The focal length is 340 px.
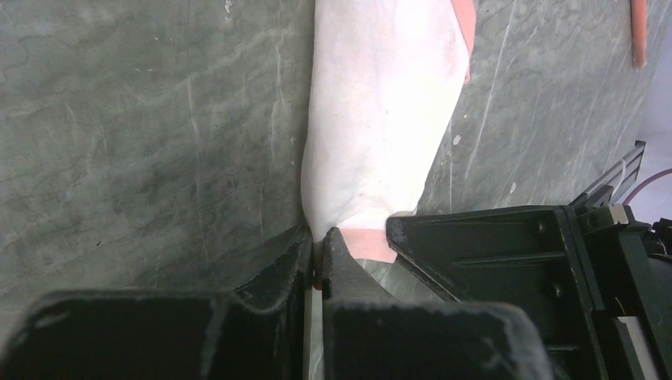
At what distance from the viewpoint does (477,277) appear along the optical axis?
0.162 meters

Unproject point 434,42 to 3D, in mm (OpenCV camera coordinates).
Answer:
(47, -70, 159)

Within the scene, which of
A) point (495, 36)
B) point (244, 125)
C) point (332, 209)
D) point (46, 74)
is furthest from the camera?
point (495, 36)

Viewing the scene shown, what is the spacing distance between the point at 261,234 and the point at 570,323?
0.139 m

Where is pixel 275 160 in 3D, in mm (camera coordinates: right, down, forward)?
(-23, -12, 134)

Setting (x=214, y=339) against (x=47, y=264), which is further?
(x=47, y=264)

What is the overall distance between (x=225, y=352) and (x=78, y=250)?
0.091 meters

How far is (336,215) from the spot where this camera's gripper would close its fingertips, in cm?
1.0

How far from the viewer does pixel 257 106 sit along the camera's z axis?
0.403ft

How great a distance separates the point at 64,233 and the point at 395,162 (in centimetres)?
12.8

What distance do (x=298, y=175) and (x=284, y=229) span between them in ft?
0.078

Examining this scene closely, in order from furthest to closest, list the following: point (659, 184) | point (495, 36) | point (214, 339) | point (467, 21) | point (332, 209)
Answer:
point (659, 184) → point (495, 36) → point (467, 21) → point (332, 209) → point (214, 339)

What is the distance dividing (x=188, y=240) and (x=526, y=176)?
281 millimetres

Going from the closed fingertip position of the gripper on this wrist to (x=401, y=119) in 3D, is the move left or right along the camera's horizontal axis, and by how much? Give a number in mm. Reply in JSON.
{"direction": "right", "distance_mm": 37}

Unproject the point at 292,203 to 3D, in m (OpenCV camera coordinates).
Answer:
(-0.018, 0.005, 0.144)

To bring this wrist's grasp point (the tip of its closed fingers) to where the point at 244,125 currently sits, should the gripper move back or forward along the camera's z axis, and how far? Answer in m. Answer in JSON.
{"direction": "back", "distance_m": 0.028}

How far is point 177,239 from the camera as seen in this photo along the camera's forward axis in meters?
0.117

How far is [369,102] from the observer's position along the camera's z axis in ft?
0.474

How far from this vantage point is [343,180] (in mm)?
147

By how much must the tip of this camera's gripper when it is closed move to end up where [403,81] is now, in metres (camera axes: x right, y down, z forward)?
(0.037, -0.068, 0.006)

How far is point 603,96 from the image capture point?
0.374 m

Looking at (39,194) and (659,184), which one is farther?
(659,184)

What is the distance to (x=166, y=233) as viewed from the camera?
0.375 ft

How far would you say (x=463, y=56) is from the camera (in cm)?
17.2

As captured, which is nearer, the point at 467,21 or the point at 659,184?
the point at 467,21

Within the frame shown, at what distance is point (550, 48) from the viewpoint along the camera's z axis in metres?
0.260

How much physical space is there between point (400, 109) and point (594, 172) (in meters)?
0.411
